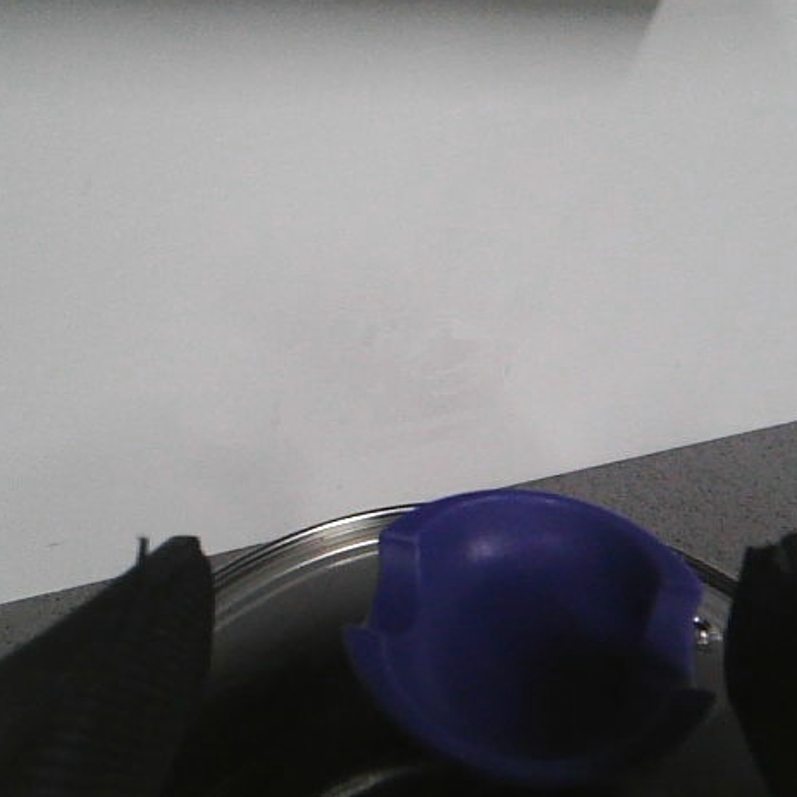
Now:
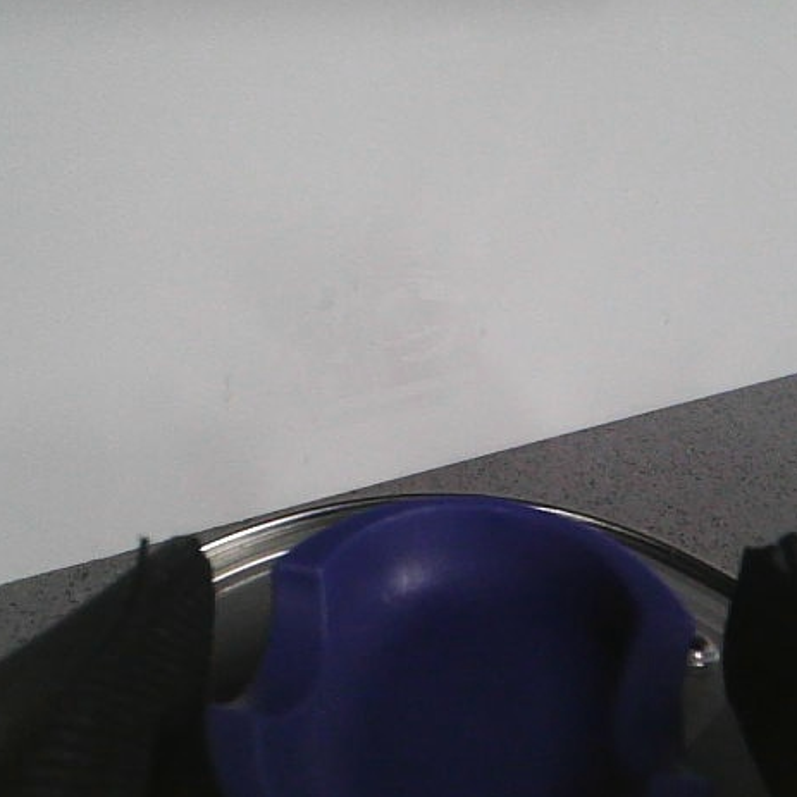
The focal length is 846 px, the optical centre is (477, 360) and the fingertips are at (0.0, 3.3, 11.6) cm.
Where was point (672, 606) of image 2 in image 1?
[686, 578]
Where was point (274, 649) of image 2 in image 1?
[384, 592]
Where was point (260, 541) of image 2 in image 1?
[320, 540]
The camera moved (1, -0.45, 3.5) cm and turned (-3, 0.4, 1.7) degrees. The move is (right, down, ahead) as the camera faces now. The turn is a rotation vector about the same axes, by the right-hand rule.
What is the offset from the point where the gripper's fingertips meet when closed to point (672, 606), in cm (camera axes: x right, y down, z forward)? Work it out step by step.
In image 1: (686, 578)
Lens distortion: small
With the camera's turn undone = (686, 578) rotated by (3, -0.4, -1.7) degrees = (683, 525)
Parallax in y = 525 − 606 = -81 px
Pixels from centre = 525 − 360 = 165 px
Depth = (focal length × move down − pixels from centre × move ahead) / parallax = (846 × (-0.45) − 165 × 3.5) / (-81) = (-380.7 − 577.5) / (-81) = -958.2 / (-81) = 11.8 cm
Right of the camera = (x − centre x) × depth / focal length = (672 − 477) × 11.8 / 846 = 2.7 cm
Down from the camera = (y − centre y) × depth / focal length = (606 − 360) × 11.8 / 846 = 3.4 cm
Offset = (right, down, depth) − fingertips = (2.7, 3.4, 11.8) − (0.0, 3.3, 11.6) = (2.7, 0.1, 0.2) cm
Between the fingers? maybe
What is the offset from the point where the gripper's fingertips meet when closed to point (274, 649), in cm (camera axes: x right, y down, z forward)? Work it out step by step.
In image 1: (384, 592)
Lens distortion: small
With the camera's turn undone = (384, 592) rotated by (3, -0.4, -1.7) degrees = (385, 548)
Parallax in x = 385 − 274 = 111 px
Pixels from centre = 385 − 477 = -92 px
Depth = (focal length × move right − pixels from centre × move ahead) / parallax = (846 × 1 − (-92) × 3.5) / 111 = (846 − (-322)) / 111 = 1168 / 111 = 10.5 cm
Right of the camera = (x − centre x) × depth / focal length = (274 − 477) × 10.5 / 846 = -2.5 cm
Down from the camera = (y − centre y) × depth / focal length = (649 − 360) × 10.5 / 846 = 3.6 cm
Offset = (right, down, depth) − fingertips = (-2.5, 3.6, 10.5) − (0.0, 3.3, 11.6) = (-2.5, 0.3, -1.1) cm
Between the fingers? maybe
